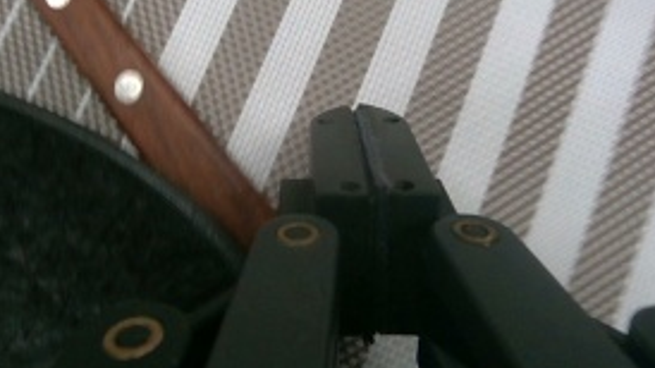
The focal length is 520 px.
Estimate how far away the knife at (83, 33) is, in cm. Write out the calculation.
True span ≈ 1.2 cm
Opposite edges: (65, 48), (110, 12)
Apparent span = √((110 − 65)² + (48 − 12)²) = 58 px
Distance from the camera = focal length × true span / apparent span = 520 × 1.2 / 58 = 10.8 cm
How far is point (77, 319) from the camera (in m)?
0.097
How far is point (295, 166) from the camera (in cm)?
11.5
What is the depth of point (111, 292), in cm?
9.6
